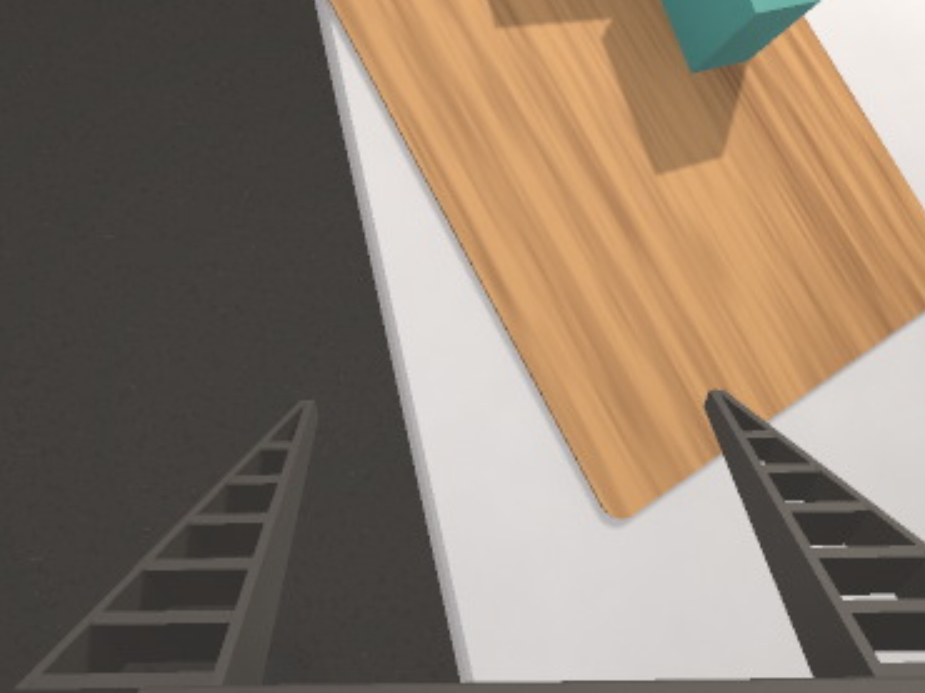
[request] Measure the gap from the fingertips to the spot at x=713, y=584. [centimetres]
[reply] Approx. 13.9 centimetres.
